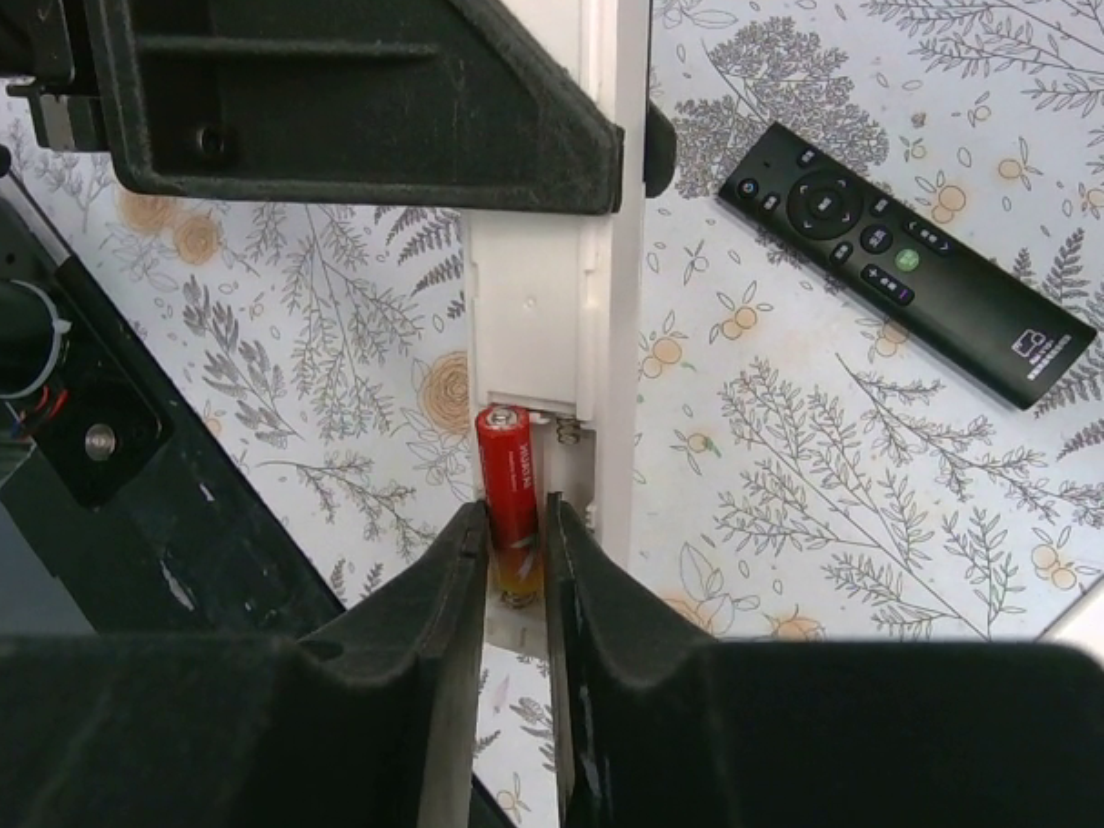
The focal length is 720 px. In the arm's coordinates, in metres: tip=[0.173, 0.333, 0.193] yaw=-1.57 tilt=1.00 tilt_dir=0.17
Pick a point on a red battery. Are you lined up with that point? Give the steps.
Red battery: at (504, 426)
Spot straight below the gripper: (516, 516)
Error right in the picture ≈ 0.002 m
Error up in the picture ≈ 0.017 m
Picture right, in the arm's axes = (cos(yaw), sin(yaw)) = (cos(-1.57), sin(-1.57)) = (0.001, -1.000)
Picture up, in the arm's axes = (-sin(yaw), cos(yaw)) = (1.000, 0.001)
Move = error right * picture right + error up * picture up = 0.002 * (0.001, -1.000) + 0.017 * (1.000, 0.001) = (0.017, -0.002) m
Goal = tip + move = (0.173, 0.333) + (0.017, -0.002) = (0.190, 0.331) m
Length of the move = sqrt(0.017^2 + (-0.002)^2) = 0.017 m
Lined up (within 0.02 m)? 0.017 < 0.02, so yes
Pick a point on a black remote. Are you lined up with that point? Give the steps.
Black remote: at (1017, 343)
Spot straight below the gripper: (516, 516)
Error right in the picture ≈ 0.156 m
Error up in the picture ≈ 0.062 m
Picture right, in the arm's axes = (cos(yaw), sin(yaw)) = (cos(-1.57), sin(-1.57)) = (0.001, -1.000)
Picture up, in the arm's axes = (-sin(yaw), cos(yaw)) = (1.000, 0.001)
Move = error right * picture right + error up * picture up = 0.156 * (0.001, -1.000) + 0.062 * (1.000, 0.001) = (0.062, -0.156) m
Goal = tip + move = (0.173, 0.333) + (0.062, -0.156) = (0.235, 0.177) m
Length of the move = sqrt(0.062^2 + (-0.156)^2) = 0.168 m
Lined up (within 0.02 m)? 0.168 >= 0.02, so no
